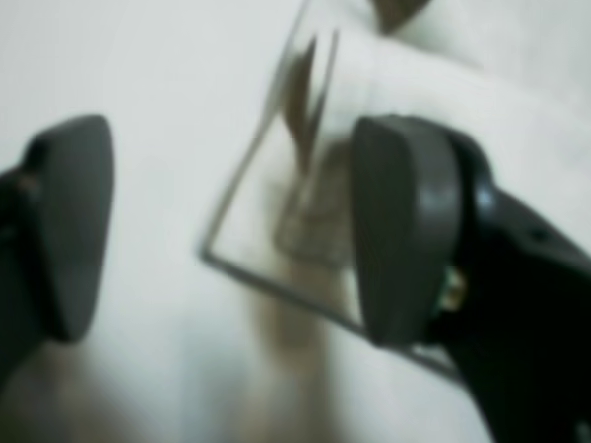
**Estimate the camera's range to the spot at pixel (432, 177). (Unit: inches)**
about 3.2 in

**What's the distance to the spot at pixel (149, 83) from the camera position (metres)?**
about 0.146 m

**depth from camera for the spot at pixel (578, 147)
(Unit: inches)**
about 5.4 in

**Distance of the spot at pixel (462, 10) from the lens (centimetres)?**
about 13.5 cm

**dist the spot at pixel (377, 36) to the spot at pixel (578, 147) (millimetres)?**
about 55 mm

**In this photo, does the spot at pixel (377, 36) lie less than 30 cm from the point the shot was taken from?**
yes

